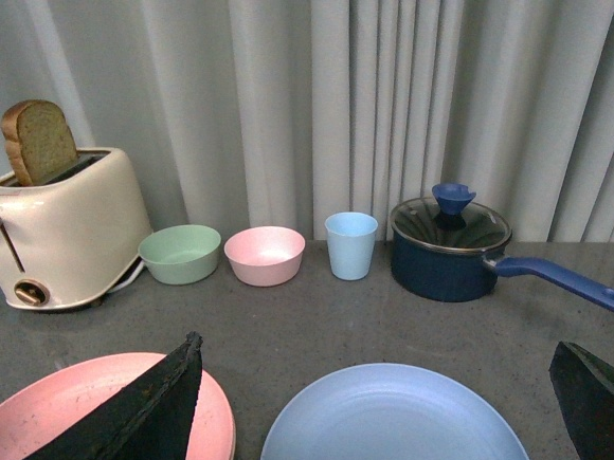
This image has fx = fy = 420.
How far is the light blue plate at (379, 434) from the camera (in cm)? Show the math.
Actual size ~ 21.5 cm
Edge pixels: (268, 435), (516, 435)
Size in the image = 516 - 268 = 248 px
Distance from the camera = focal length * actual size / size in the image = 420 * 21.5 / 248 = 36.4 cm
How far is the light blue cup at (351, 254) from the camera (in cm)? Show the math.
Actual size ~ 10.3 cm
Edge pixels: (351, 212), (351, 279)
Size in the image = 279 - 212 = 67 px
Distance from the camera = focal length * actual size / size in the image = 420 * 10.3 / 67 = 64.6 cm
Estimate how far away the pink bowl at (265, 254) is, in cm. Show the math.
Actual size ~ 11.1 cm
Edge pixels: (227, 256), (301, 256)
Size in the image = 301 - 227 = 74 px
Distance from the camera = focal length * actual size / size in the image = 420 * 11.1 / 74 = 63.0 cm
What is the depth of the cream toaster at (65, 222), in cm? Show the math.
Actual size ~ 15.6 cm
Edge pixels: (52, 179), (89, 302)
Size in the image = sqrt((89 - 52)**2 + (302 - 179)**2) = 128 px
Distance from the camera = focal length * actual size / size in the image = 420 * 15.6 / 128 = 51.2 cm
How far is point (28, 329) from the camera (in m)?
0.52
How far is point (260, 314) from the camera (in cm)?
54.7
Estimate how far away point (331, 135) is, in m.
0.62
